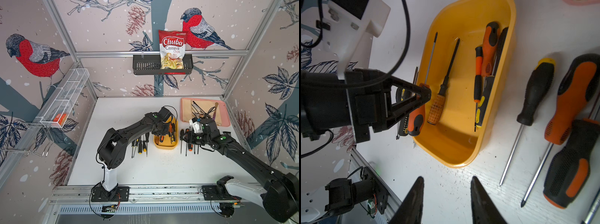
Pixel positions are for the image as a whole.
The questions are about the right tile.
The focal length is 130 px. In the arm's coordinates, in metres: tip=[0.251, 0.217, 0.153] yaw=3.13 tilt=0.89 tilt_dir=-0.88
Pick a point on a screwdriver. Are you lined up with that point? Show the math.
Screwdriver: pixel (416, 121)
Spot straight below the gripper: (499, 157)
Error right in the picture ~ -0.105 m
Error up in the picture ~ 0.053 m
Picture right, in the arm's axes = (cos(yaw), sin(yaw)) = (cos(3.13), sin(3.13)) = (-1.000, 0.012)
Picture up, in the arm's axes = (-sin(yaw), cos(yaw)) = (-0.012, -1.000)
Move = error right * picture right + error up * picture up = -0.105 * (-1.000, 0.012) + 0.053 * (-0.012, -1.000) = (0.104, -0.054) m
New position = tip + move = (0.251, 0.217) + (0.104, -0.054) = (0.355, 0.163) m
Length of the move = sqrt(0.104**2 + (-0.054)**2) = 0.117 m
Lined up (within 0.02 m)? 0.117 >= 0.02, so no
